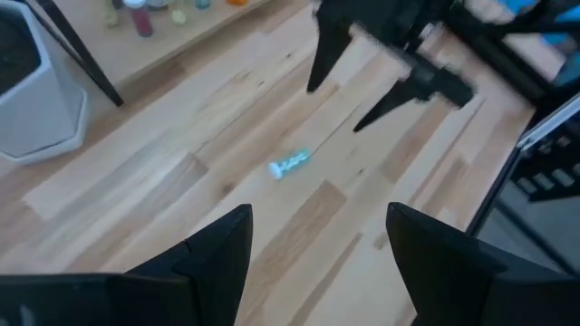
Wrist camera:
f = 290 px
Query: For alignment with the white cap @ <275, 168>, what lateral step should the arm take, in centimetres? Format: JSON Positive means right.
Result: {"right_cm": -3.7}
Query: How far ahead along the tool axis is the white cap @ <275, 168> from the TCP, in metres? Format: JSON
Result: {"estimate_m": 0.298}
